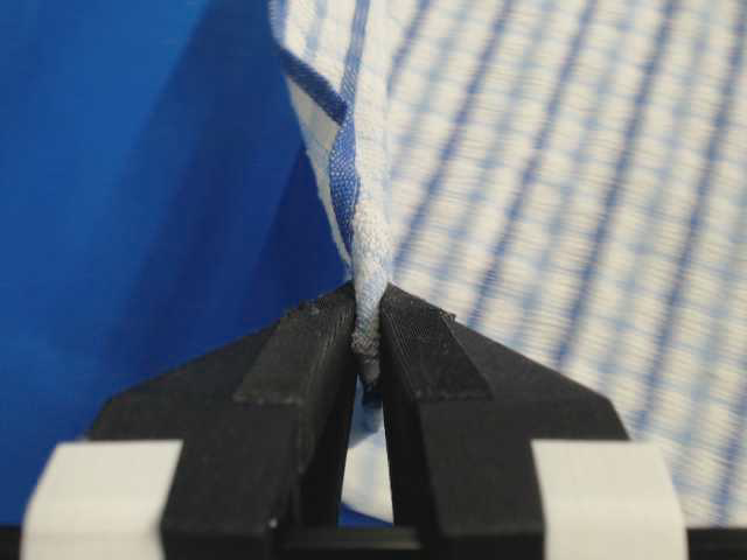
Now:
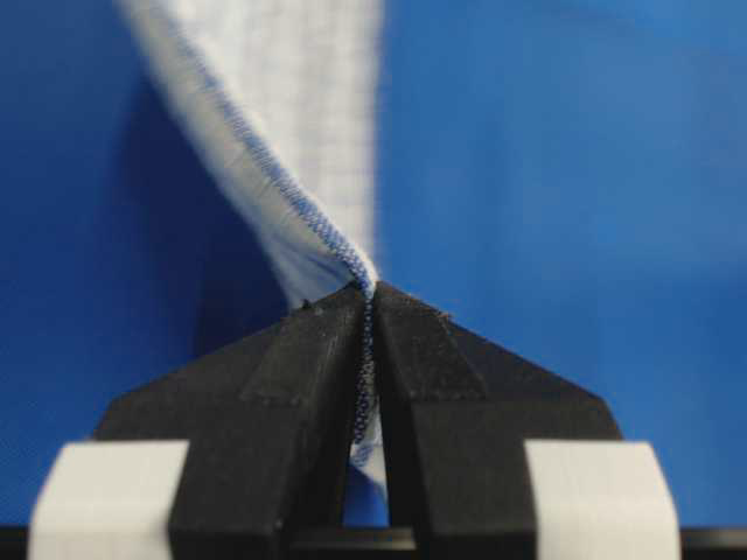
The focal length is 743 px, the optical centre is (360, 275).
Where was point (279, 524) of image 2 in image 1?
on the gripper
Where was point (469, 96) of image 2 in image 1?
out of view
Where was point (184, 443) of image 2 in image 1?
on the gripper
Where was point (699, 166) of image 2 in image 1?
out of view
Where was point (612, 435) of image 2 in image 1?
on the gripper
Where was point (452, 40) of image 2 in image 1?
out of view
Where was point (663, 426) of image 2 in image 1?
out of view
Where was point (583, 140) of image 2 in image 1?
out of view
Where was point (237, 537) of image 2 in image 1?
on the gripper
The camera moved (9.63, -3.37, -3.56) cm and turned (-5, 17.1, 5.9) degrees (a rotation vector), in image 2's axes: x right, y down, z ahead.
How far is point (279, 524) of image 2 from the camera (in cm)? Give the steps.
Same point in image 1: it moves with the camera, so can't triangulate
Estimated depth: about 7.5 cm
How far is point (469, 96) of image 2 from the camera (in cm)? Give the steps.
Same point in image 1: out of view, so can't triangulate
Estimated depth: about 33.9 cm
